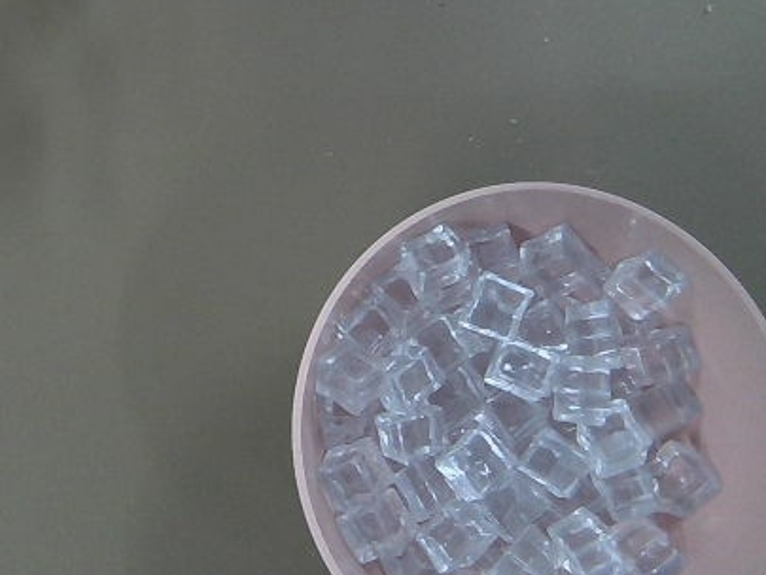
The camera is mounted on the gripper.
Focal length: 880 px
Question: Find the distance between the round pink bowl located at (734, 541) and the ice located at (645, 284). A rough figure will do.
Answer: 0.11 m

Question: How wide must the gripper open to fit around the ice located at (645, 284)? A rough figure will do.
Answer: 0.03 m

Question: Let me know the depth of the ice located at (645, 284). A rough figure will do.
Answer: 0.37 m

